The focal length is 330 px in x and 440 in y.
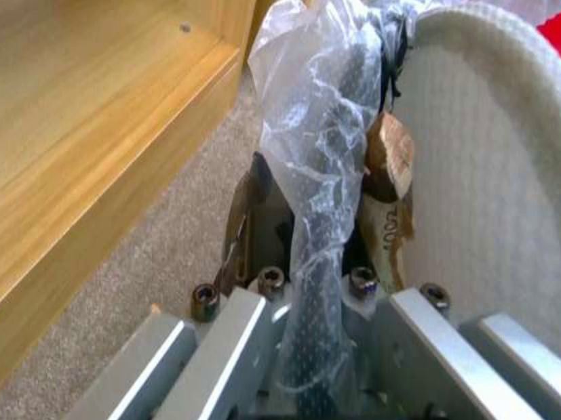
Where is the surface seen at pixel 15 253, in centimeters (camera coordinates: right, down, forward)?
(-21.0, 2.6, 25.0)

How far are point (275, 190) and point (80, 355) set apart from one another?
0.29m

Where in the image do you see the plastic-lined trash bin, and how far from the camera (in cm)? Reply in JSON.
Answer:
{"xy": [320, 126], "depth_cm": 11.5}

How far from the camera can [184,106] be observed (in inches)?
14.99

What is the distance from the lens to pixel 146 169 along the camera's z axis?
359 millimetres

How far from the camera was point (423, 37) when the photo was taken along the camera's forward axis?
13.0 centimetres

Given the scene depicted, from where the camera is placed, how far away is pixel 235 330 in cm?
8.2

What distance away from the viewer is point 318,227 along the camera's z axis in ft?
0.36

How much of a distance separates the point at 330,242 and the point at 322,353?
1.02 inches

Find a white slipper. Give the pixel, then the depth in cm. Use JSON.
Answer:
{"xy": [497, 160], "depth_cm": 10.9}

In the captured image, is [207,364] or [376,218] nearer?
[207,364]

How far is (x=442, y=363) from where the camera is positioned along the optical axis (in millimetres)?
73

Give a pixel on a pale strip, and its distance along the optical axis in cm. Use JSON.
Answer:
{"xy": [393, 230], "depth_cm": 13.1}

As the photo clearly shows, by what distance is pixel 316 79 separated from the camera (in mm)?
117

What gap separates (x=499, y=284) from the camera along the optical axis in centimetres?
11.2

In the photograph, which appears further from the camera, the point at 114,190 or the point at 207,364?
the point at 114,190

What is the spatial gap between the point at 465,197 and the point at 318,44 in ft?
0.22

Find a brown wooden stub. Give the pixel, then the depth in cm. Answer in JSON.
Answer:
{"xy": [388, 155], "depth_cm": 12.0}

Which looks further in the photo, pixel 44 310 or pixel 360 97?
pixel 44 310

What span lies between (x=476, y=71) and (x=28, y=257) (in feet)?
1.01

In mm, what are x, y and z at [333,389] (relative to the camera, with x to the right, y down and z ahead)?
(16, 41, 101)
